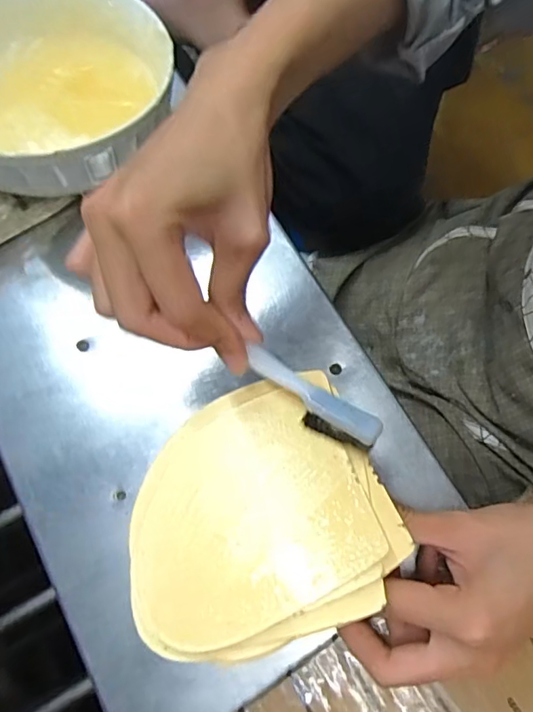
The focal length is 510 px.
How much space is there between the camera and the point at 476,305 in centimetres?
45.7

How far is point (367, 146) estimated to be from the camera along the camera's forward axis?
1.660ft

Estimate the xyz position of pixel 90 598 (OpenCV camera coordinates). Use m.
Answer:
(-0.098, 0.146, 0.318)

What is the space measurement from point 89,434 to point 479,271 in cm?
36.2

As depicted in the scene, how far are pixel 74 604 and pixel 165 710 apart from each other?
8.2 cm

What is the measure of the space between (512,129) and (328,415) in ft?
4.653

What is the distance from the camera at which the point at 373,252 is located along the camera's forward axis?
547 mm

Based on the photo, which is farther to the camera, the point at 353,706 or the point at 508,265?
the point at 508,265

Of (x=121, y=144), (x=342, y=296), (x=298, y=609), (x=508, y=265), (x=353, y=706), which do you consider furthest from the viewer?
(x=342, y=296)

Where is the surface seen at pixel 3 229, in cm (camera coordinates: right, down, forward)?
(-17.8, -8.8, 40.8)

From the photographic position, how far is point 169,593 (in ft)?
0.772

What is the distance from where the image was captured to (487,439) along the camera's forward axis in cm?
41.0

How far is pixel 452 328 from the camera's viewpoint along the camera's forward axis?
1.551 ft

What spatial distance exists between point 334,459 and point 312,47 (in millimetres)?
202

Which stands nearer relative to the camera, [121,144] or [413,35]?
[413,35]

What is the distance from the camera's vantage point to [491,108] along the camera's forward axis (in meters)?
1.292

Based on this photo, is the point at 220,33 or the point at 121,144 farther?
the point at 220,33

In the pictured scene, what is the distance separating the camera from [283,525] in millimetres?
239

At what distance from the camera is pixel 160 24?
0.384 metres

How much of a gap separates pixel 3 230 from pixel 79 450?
0.173m

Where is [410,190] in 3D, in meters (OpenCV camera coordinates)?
(0.165, -0.177, 0.546)

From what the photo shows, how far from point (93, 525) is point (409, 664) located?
0.675 ft

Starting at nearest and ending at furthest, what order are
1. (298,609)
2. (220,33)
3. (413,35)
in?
(298,609) → (413,35) → (220,33)
